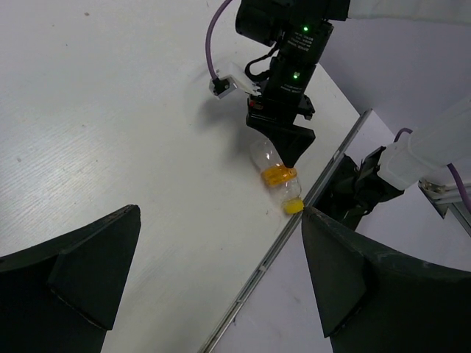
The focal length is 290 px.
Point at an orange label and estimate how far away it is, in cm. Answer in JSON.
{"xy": [277, 174], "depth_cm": 49.2}
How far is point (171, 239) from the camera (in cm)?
42.6
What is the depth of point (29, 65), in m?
0.391
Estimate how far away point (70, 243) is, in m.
0.093
